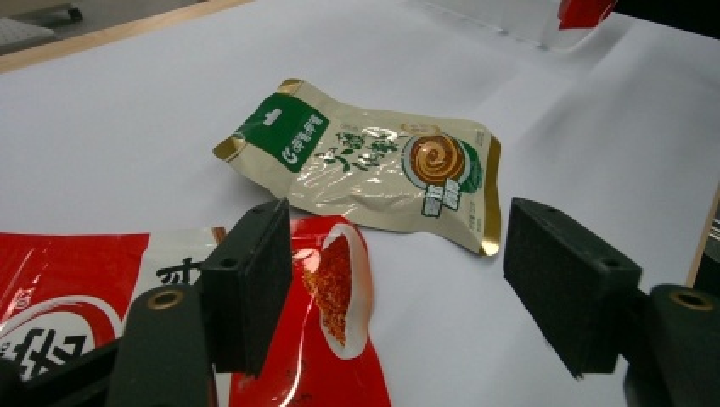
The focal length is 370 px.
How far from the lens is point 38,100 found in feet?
0.969

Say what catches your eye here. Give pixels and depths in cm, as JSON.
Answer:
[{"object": "red packet", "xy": [340, 338], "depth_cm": 16.3}]

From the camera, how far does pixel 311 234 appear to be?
0.200m

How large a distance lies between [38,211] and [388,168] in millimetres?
215

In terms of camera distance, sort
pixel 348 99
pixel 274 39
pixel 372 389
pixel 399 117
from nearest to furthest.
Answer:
pixel 372 389 < pixel 399 117 < pixel 348 99 < pixel 274 39

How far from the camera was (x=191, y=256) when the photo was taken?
0.627 ft

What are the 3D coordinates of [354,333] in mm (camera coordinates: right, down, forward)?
(-3, 60, 171)

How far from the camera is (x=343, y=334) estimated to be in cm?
16.7

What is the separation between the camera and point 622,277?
66mm

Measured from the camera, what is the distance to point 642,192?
257 millimetres

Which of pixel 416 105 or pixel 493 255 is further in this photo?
pixel 416 105

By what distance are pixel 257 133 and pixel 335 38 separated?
206 millimetres

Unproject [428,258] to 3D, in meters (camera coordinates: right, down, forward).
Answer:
(0.039, 0.031, 0.211)

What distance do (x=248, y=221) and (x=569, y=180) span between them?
247mm

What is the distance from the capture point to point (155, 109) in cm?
29.5

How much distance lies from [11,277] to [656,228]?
367 millimetres

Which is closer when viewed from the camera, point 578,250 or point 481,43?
point 578,250

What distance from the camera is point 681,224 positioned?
9.38 inches
